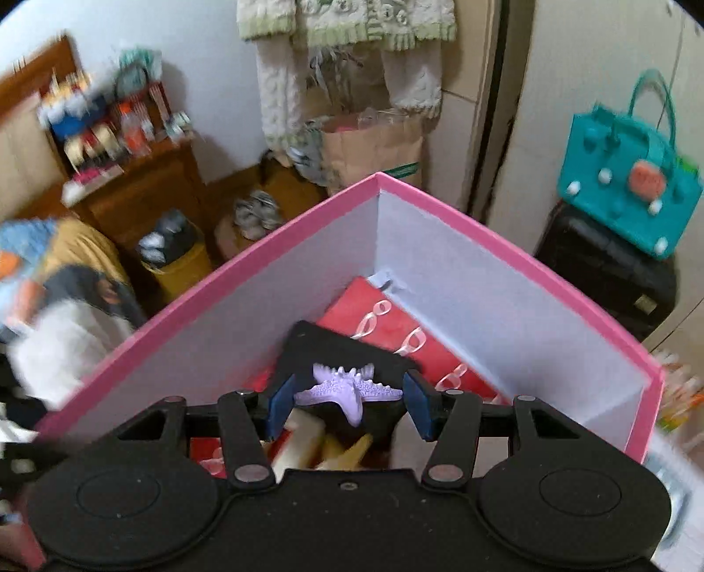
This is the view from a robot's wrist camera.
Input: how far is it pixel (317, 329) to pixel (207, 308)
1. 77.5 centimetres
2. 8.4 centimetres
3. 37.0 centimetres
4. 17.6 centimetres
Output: 2. 8.4 centimetres
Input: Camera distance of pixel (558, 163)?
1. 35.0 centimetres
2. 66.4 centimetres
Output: 2. 66.4 centimetres
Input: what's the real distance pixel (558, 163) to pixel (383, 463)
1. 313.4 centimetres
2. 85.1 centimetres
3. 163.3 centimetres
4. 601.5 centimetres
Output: 2. 85.1 centimetres
